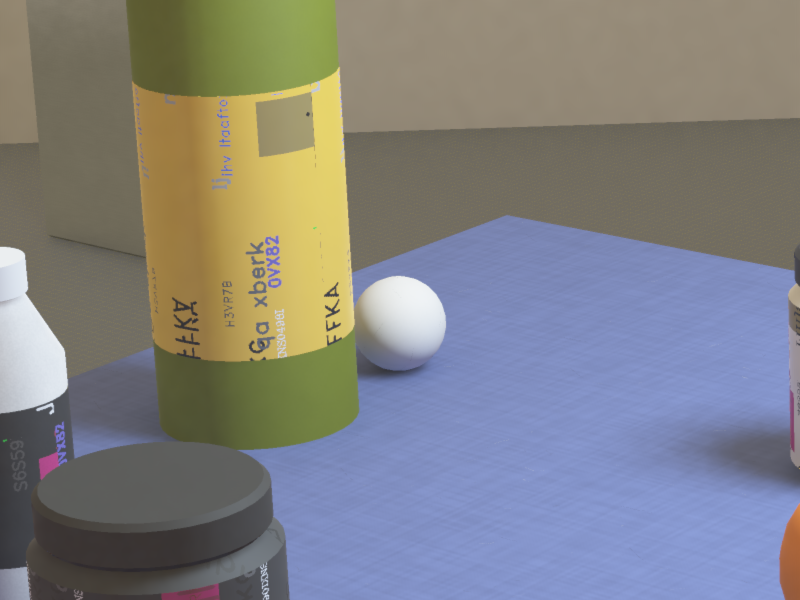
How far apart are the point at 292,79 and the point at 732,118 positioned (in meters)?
3.41

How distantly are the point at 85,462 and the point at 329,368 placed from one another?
39.2 cm

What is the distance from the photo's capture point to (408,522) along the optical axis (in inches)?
48.49

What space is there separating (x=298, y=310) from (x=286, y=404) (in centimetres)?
4.1

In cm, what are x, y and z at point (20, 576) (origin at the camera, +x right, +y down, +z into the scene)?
(-14.3, 10.4, 116.9)

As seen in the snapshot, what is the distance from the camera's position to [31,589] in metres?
0.92

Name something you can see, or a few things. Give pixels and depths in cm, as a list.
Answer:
- jar (157, 527): 88.8 cm

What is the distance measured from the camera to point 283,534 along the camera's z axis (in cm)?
92.7

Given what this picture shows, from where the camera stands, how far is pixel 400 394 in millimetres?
1378

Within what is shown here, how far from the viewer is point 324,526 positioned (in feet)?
4.04

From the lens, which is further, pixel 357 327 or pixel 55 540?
pixel 357 327

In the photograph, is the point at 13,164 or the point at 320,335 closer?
the point at 320,335

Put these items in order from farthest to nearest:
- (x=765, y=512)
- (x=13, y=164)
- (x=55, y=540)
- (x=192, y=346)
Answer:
(x=13, y=164) > (x=192, y=346) > (x=765, y=512) > (x=55, y=540)

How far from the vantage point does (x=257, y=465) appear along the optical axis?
0.93 meters

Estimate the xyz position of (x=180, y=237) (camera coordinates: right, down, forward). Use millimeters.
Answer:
(-92, -26, 1300)

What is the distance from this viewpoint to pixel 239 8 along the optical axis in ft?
4.14

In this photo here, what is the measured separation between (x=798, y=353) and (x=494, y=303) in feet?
0.94

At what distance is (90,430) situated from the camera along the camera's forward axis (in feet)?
4.44
